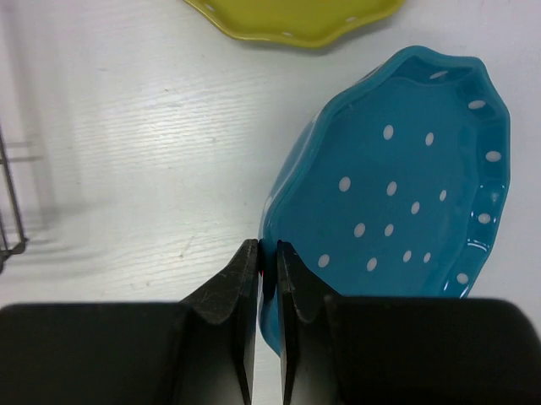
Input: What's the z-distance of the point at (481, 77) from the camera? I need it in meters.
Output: 0.195
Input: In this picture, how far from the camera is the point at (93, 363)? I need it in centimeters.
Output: 3.0
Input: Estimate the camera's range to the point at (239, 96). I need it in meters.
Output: 0.226
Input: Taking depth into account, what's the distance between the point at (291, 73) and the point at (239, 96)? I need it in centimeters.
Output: 3.8
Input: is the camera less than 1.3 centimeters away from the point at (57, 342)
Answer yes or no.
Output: No.
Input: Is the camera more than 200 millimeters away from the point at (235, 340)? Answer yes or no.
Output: No.
